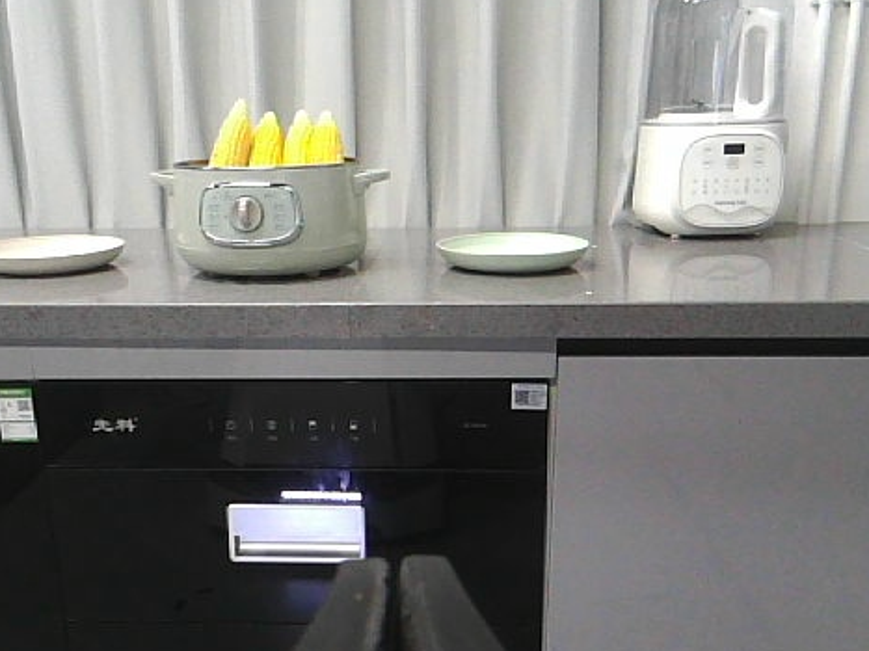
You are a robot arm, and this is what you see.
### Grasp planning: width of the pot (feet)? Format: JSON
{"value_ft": 0.4}

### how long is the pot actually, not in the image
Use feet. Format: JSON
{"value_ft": 0.8}

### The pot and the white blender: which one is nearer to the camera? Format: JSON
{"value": "pot"}

